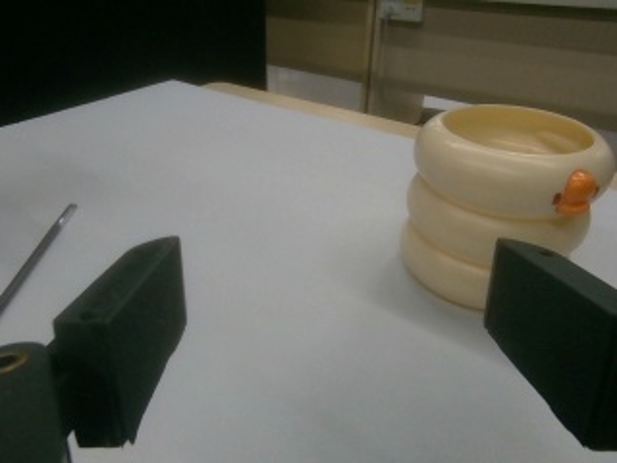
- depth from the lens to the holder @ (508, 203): 8.4in
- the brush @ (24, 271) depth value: 11.2in
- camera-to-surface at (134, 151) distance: 17.7in
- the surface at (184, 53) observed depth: 35.8in
